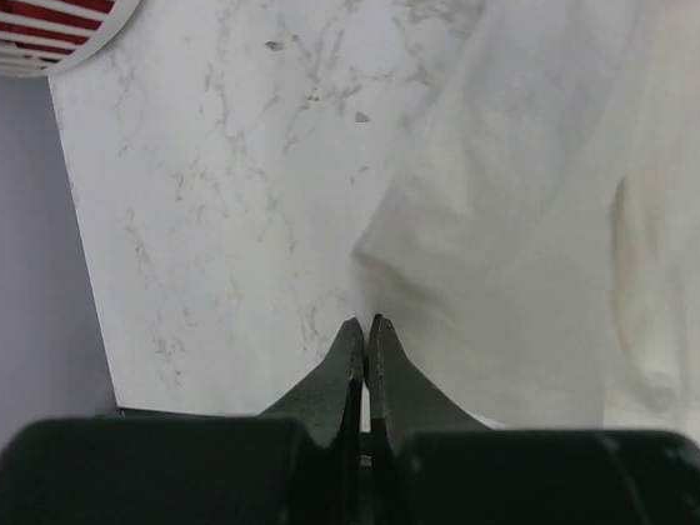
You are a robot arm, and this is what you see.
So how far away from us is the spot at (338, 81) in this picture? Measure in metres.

0.32 m

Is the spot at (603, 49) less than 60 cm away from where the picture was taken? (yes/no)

Yes

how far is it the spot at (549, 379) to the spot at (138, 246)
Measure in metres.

0.37 m

